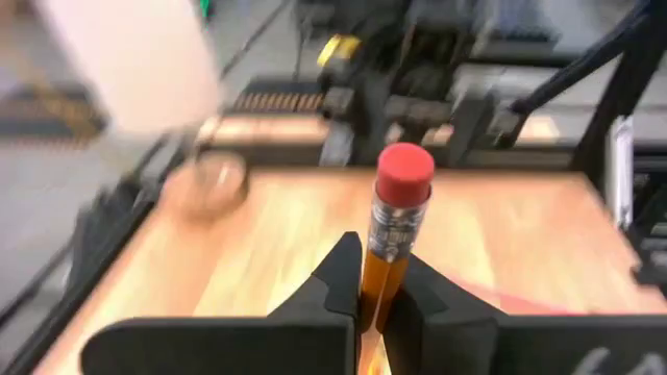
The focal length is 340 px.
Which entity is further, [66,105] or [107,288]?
[66,105]

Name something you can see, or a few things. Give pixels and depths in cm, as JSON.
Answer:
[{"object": "red eraser", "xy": [404, 174], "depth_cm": 5.2}]

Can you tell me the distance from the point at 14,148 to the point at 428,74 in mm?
3313

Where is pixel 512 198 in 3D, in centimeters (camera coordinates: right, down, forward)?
(27.7, 1.2, 52.9)

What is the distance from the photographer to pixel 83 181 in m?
2.113

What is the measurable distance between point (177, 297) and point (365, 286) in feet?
1.466

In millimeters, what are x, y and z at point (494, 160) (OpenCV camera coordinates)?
(271, -51, 576)

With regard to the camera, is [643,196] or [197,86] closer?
[197,86]

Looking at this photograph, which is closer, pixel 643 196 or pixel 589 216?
pixel 589 216

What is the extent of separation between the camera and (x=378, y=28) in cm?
36.9

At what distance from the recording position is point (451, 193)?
548 millimetres

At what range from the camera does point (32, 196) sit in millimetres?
2049

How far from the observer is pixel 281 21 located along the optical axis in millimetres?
4278

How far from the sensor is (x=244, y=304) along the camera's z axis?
42.8 cm

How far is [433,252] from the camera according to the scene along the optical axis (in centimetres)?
46.4

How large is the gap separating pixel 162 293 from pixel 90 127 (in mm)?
2842

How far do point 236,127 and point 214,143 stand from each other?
3.14 inches

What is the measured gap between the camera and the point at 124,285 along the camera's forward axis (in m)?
0.464
